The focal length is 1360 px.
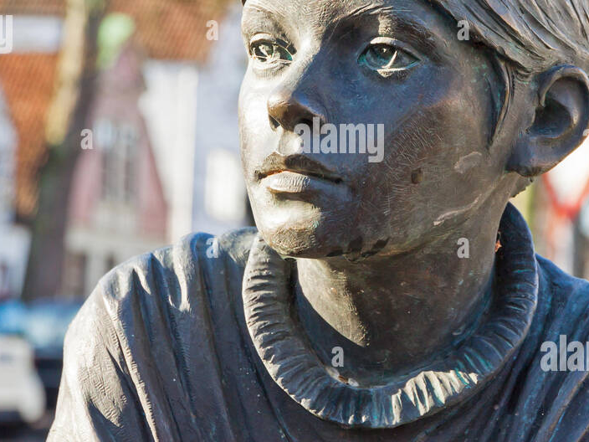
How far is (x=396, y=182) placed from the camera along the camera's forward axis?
2050 mm

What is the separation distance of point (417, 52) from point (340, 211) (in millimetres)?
272

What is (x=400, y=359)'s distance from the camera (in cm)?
226

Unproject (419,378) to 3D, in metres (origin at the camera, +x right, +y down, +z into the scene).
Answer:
(0.20, 0.25, 2.15)

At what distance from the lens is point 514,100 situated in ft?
7.08

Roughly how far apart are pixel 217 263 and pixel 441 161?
498mm

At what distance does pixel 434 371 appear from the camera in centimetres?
217

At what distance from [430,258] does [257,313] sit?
0.99 ft

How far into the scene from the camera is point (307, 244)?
6.70ft

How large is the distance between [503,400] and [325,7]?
70 cm

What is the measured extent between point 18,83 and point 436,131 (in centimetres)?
3635

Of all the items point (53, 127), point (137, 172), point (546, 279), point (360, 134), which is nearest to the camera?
point (360, 134)

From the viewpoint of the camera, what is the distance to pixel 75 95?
57.9 ft

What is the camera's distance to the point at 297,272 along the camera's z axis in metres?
2.35

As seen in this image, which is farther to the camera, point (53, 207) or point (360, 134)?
point (53, 207)

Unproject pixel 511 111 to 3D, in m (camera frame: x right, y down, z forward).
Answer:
(0.35, -0.17, 2.16)

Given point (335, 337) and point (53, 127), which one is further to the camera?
point (53, 127)

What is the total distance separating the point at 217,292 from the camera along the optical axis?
233 cm

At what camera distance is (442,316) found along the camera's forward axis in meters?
2.25

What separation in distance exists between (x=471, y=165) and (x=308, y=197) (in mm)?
278

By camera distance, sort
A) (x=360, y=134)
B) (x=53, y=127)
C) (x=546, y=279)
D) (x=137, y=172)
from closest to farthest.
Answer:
(x=360, y=134) → (x=546, y=279) → (x=53, y=127) → (x=137, y=172)

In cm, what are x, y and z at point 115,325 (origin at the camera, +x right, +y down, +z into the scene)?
(-29, 17, 226)
